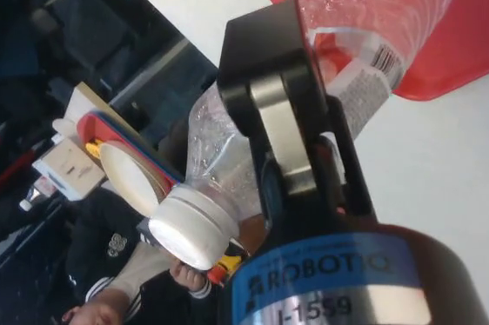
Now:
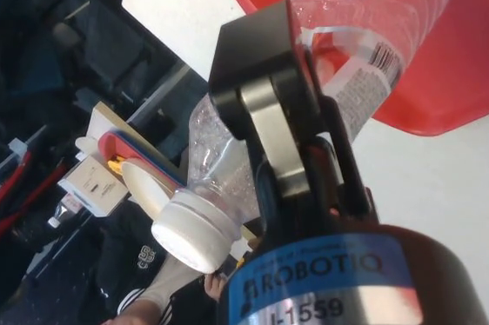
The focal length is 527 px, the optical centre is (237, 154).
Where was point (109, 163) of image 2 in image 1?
[86, 146]
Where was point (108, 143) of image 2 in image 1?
[87, 125]
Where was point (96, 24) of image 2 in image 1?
[79, 7]
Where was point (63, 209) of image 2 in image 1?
[36, 192]
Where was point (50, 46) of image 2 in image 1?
[27, 30]
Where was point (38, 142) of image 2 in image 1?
[6, 131]
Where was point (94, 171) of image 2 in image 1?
[71, 153]
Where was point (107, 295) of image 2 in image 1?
[75, 283]
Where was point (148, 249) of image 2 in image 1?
[119, 237]
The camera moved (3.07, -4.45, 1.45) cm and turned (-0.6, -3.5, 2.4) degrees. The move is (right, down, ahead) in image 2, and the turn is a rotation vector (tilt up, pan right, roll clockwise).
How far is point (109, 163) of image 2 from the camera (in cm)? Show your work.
Match in image 1: (86, 146)
Lens distortion: small
Corrected for the turn = (86, 146) rotated by (0.6, 3.5, -2.4) degrees = (120, 146)
Parallax in y = 146 - 163 = -17 px
Pixels from centre = 146 - 154 = -8 px
Depth = (focal length * move down - pixels from centre * move ahead) / parallax = (527 * (-4.45) - (-8) * 1.45) / (-17) = (-2345.15 - (-11.6)) / (-17) = -2333.55 / (-17) = 137.3 cm
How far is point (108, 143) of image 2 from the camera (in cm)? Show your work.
Match in image 1: (87, 125)
Lens distortion: small
Corrected for the turn = (87, 125) rotated by (0.6, 3.5, -2.4) degrees = (120, 125)
Parallax in y = 125 - 143 = -18 px
Pixels from centre = 125 - 154 = -29 px
Depth = (focal length * move down - pixels from centre * move ahead) / parallax = (527 * (-4.45) - (-29) * 1.45) / (-18) = (-2345.15 - (-42.05)) / (-18) = -2303.1 / (-18) = 127.9 cm
